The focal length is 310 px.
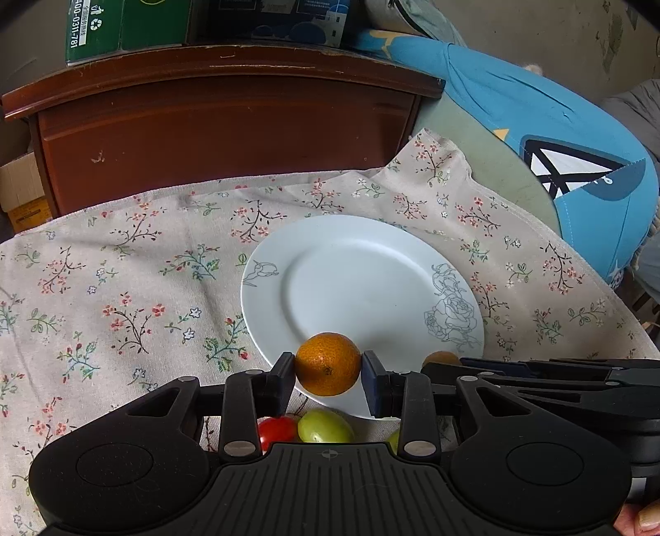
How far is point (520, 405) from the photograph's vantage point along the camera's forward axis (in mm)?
71

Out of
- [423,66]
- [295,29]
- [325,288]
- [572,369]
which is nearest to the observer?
[572,369]

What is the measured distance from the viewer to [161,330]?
0.193 meters

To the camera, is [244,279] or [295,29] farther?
[295,29]

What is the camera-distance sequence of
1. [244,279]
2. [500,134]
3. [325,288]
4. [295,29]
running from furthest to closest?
[295,29] > [500,134] > [325,288] > [244,279]

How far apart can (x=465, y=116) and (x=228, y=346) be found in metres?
0.356

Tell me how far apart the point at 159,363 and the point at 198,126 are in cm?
21.9

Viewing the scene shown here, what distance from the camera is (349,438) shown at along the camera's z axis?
0.515 feet

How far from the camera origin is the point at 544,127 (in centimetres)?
22.4

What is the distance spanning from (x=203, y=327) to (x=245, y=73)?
0.219m

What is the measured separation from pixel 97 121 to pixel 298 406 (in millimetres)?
294

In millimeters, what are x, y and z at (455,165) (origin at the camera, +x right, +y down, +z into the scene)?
(150, -143, 330)

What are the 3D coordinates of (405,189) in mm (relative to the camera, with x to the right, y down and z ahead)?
(101, -129, 396)

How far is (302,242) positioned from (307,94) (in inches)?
6.30

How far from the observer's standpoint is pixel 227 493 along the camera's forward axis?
0.045 m

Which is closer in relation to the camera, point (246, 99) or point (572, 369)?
point (572, 369)

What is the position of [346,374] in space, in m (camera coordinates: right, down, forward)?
(0.007, 0.042, 0.139)

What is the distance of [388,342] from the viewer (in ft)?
0.740

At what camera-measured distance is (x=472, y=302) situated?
26.0 cm

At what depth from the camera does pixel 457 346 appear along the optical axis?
22.9 cm

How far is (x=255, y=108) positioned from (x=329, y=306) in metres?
0.208

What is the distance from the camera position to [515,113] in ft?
0.811

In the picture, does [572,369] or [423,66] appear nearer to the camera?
[572,369]
